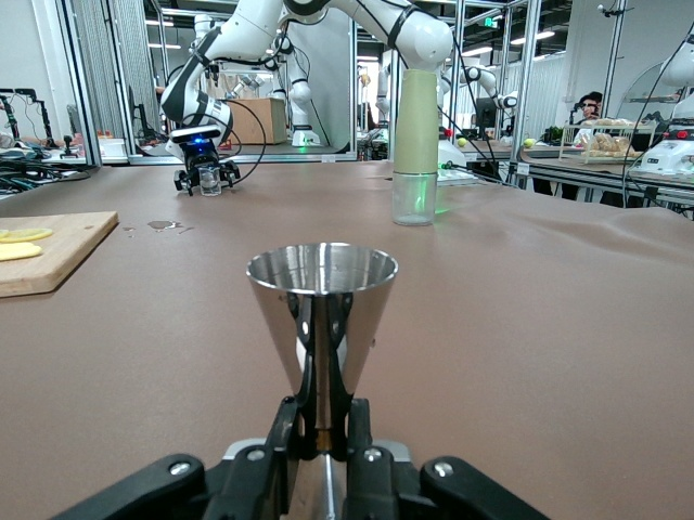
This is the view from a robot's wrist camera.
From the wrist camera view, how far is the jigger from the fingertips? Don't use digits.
Eight centimetres
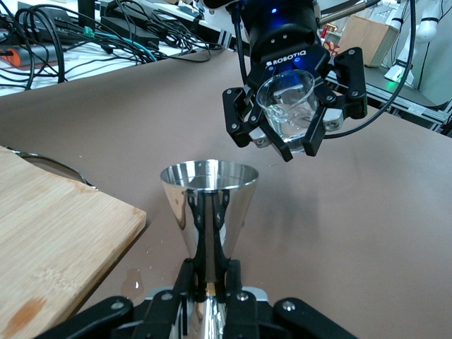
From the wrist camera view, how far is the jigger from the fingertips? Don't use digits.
Seven centimetres
